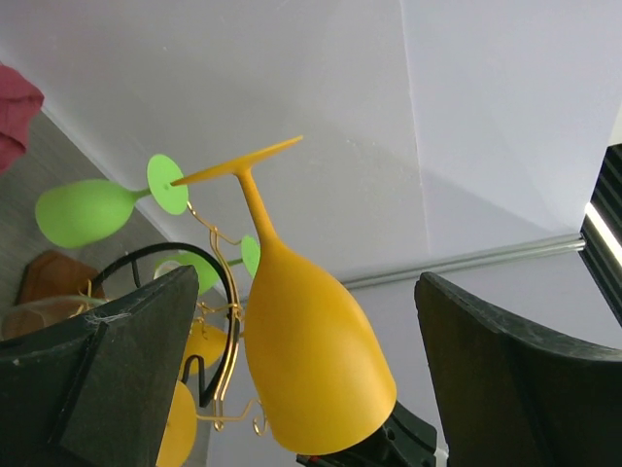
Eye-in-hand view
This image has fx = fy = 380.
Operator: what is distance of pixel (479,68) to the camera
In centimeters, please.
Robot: 60.6 centimeters
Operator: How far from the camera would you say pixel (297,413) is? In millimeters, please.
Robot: 201 millimeters
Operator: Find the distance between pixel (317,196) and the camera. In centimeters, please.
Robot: 81.2 centimeters
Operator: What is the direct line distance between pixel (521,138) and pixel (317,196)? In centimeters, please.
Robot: 40.7 centimeters
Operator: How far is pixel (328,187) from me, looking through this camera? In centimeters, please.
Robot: 79.3 centimeters
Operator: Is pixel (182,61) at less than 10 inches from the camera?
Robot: No
